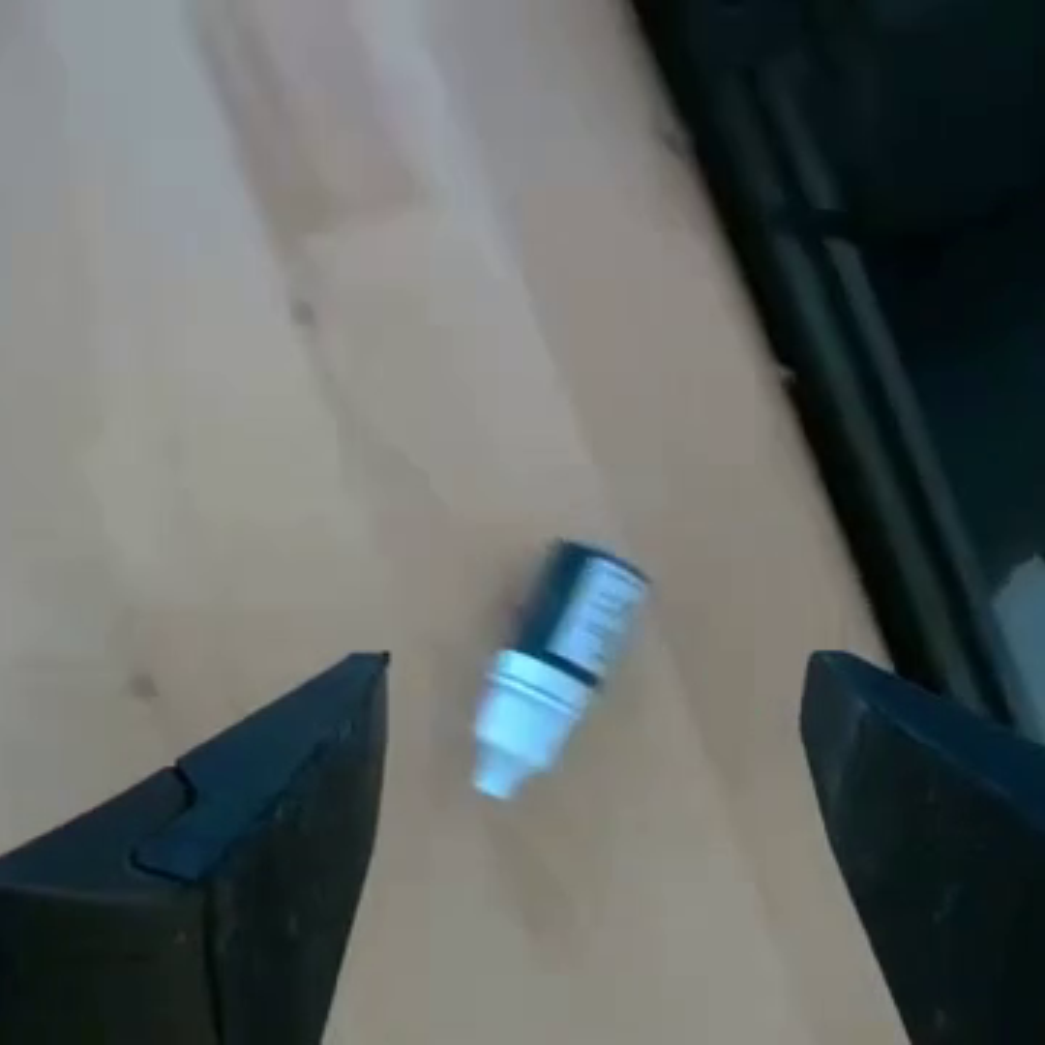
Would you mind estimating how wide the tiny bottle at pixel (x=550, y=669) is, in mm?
18 mm
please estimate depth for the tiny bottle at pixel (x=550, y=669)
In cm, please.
16.7 cm
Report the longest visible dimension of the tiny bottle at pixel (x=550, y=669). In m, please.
0.048 m
